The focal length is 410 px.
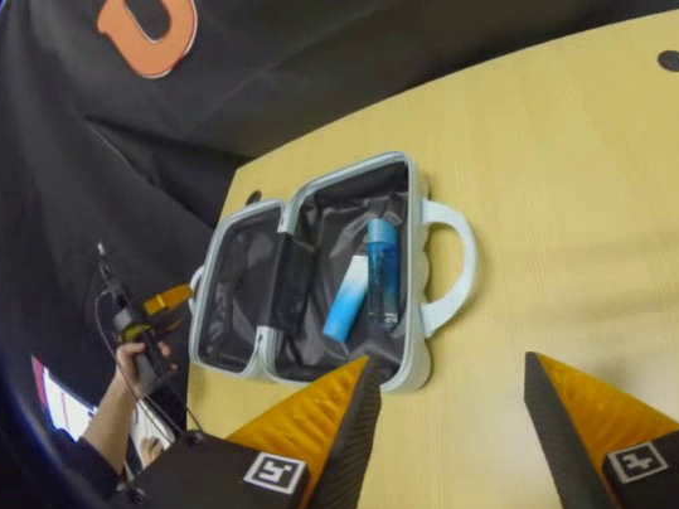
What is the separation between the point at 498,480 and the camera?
13.24 inches

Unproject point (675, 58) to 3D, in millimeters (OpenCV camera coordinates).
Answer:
(475, -313, 352)

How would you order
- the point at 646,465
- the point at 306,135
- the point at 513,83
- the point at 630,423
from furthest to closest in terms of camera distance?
the point at 306,135 > the point at 513,83 > the point at 630,423 > the point at 646,465

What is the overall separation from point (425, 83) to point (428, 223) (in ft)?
1.232

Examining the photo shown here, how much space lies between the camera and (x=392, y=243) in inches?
19.01

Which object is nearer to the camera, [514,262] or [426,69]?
[514,262]

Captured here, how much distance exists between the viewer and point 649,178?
341 mm

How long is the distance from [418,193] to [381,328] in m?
0.194

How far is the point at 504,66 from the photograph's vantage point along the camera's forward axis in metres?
0.559

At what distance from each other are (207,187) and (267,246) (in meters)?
0.493

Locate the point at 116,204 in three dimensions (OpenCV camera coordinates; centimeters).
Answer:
(-55.1, -10.2, 84.8)

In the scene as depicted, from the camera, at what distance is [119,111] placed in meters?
0.821

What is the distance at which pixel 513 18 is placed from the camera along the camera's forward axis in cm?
48.8

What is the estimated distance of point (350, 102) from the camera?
741 mm

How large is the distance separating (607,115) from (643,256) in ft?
0.770

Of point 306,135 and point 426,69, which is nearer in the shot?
point 426,69

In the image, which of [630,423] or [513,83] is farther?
[513,83]

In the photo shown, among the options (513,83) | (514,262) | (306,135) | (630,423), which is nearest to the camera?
(630,423)

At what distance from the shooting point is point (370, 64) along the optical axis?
25.27 inches

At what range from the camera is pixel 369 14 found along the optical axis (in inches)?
21.09

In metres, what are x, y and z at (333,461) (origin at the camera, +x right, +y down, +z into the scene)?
(-0.006, 0.065, 0.096)

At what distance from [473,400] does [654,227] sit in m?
0.290

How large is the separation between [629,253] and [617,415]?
0.329 meters
